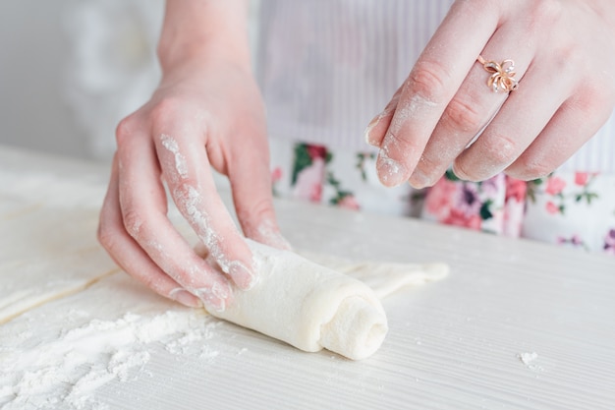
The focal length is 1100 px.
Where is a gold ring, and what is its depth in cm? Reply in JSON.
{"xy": [500, 75], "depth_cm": 50.8}
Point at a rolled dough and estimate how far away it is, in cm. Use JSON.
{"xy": [320, 301], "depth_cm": 55.0}
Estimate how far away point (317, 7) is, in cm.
73.4
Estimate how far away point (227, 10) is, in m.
0.693
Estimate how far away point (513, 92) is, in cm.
51.2
